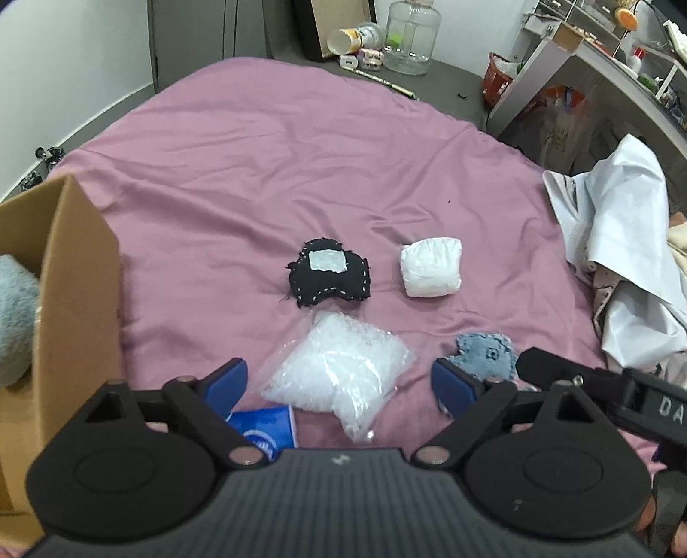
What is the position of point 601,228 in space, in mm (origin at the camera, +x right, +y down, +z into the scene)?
(270, -59, 242)

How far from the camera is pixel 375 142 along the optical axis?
1.068 feet

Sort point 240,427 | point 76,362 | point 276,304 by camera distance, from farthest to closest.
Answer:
point 276,304
point 240,427
point 76,362

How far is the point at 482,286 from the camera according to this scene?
0.243m

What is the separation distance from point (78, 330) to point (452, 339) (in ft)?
0.735

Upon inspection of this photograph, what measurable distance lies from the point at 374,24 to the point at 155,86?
1.124m

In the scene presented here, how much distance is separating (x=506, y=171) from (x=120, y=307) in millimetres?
417

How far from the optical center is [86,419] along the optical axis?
61 millimetres

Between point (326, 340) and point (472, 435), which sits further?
point (326, 340)

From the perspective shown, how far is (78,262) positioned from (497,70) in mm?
706

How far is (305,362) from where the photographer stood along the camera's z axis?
15.9 centimetres

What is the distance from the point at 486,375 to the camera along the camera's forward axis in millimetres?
178

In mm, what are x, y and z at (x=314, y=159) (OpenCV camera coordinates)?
(-24, -124, 294)

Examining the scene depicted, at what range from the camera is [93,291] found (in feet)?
0.465

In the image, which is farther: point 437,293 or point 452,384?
point 437,293

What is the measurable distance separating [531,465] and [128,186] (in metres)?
0.315

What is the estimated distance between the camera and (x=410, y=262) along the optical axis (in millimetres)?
218

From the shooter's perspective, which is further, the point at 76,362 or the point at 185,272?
the point at 185,272

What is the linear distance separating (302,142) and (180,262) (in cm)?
18.0

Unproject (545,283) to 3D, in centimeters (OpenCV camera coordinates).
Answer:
(18.6, -0.3, 24.5)

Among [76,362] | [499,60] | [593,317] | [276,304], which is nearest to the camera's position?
[76,362]

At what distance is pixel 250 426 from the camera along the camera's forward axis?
5.78 inches

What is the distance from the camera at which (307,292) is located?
7.93 inches
